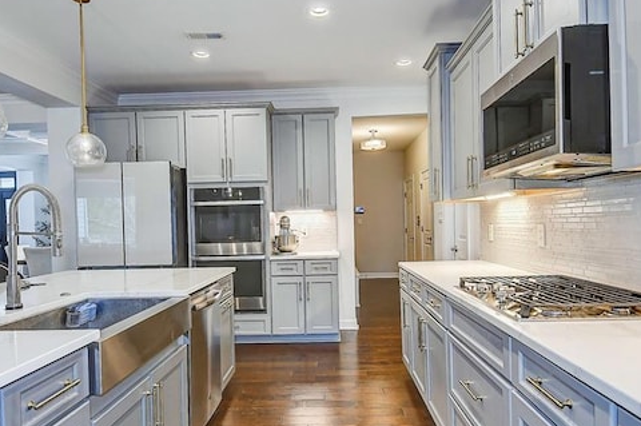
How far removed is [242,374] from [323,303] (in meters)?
1.23

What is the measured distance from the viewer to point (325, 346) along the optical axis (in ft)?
14.8

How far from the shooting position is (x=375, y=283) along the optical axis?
877 cm

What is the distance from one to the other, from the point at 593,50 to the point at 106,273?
3222 millimetres

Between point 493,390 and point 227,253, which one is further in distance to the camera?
point 227,253

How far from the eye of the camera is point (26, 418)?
1.13 metres

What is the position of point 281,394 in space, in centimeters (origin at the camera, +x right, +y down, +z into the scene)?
(-29, 132, 328)

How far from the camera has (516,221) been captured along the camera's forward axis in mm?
2910

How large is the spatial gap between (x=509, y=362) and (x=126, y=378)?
1.36 m

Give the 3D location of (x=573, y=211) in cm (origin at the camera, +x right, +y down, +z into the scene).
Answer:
(123, -1, 223)

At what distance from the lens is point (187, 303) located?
2.34 metres

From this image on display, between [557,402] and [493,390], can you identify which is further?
[493,390]

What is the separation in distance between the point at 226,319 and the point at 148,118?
259 centimetres

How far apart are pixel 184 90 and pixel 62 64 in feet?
4.14

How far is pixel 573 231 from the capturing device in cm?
224

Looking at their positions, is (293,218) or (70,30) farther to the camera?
(293,218)

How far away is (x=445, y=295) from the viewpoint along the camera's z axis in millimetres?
2240

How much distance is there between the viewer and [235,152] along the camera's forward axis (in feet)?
15.4

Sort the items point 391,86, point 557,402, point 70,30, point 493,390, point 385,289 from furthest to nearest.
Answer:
point 385,289, point 391,86, point 70,30, point 493,390, point 557,402

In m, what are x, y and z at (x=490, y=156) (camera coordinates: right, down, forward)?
(0.82, -0.27, 2.22)

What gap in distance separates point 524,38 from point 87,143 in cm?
258

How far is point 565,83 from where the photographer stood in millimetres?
1495

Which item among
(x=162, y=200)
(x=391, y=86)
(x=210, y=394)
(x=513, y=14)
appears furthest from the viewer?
(x=391, y=86)
